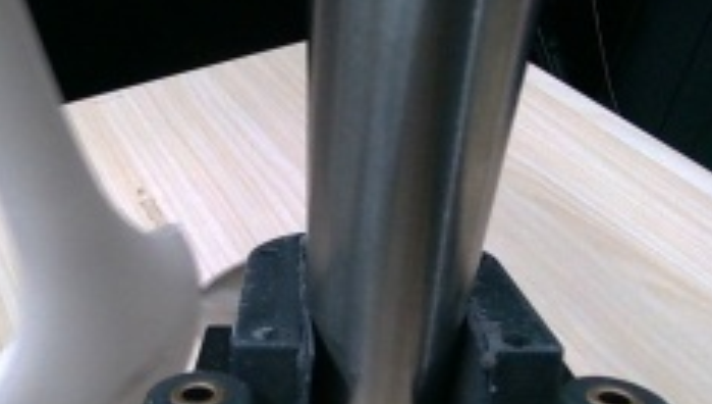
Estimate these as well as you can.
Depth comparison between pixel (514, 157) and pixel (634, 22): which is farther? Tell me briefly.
Pixel (634, 22), by depth.
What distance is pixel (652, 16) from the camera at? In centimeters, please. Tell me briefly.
The camera is 127.0 cm from pixel (652, 16).
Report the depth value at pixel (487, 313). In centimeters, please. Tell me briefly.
It's 7.9 cm away.
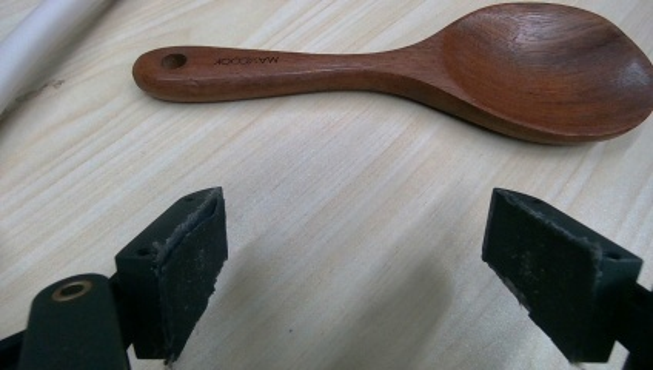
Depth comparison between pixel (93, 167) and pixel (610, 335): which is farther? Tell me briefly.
Pixel (93, 167), by depth.
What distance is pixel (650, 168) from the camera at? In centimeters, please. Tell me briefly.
The camera is 13.8 cm from pixel (650, 168).
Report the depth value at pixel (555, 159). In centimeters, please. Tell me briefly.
It's 13.8 cm away.
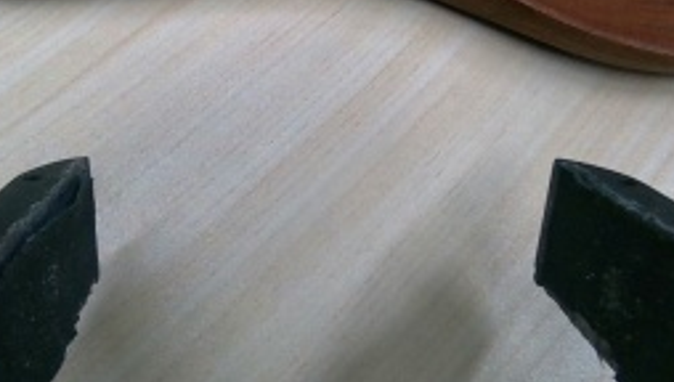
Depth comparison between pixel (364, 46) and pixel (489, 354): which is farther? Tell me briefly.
Pixel (364, 46), by depth.
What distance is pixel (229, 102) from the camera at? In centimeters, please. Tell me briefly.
The camera is 12.8 cm from pixel (229, 102).
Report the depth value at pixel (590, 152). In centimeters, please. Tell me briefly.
It's 13.8 cm away.
